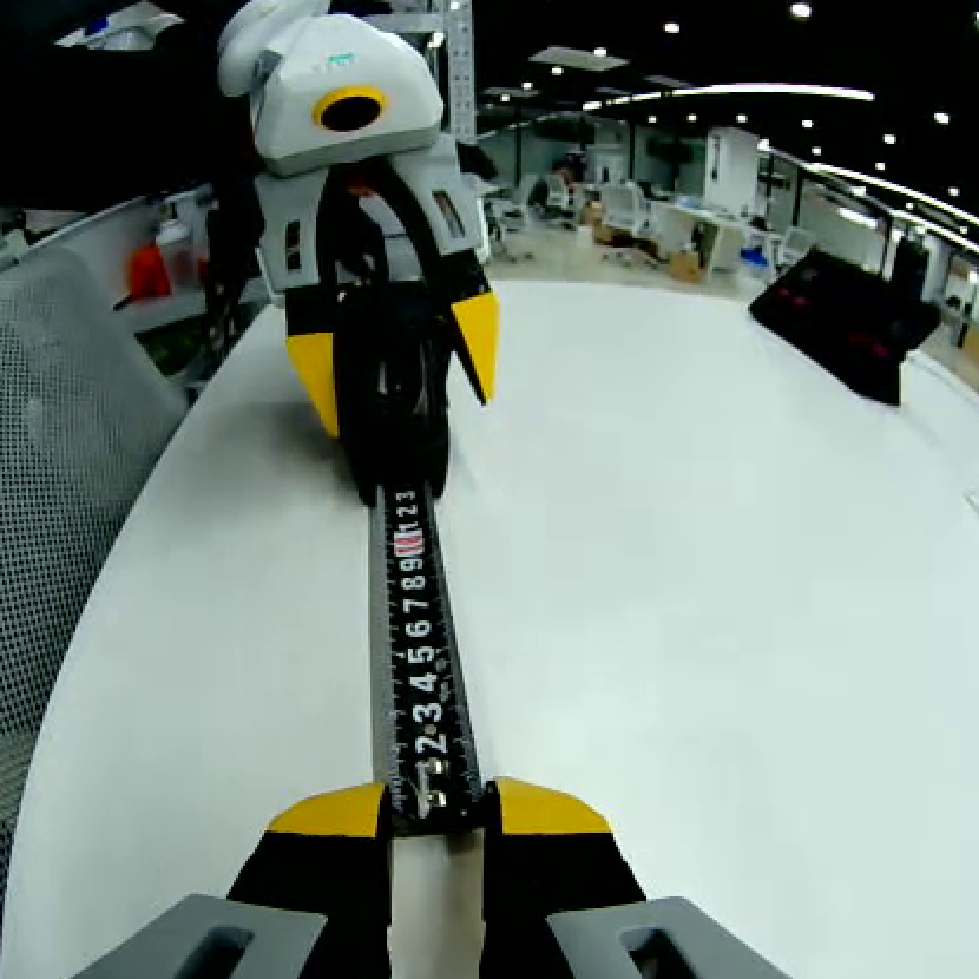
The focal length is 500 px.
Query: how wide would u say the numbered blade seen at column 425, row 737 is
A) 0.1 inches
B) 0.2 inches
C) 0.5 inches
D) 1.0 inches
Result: D
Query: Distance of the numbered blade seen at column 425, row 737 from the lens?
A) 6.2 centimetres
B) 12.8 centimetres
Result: B
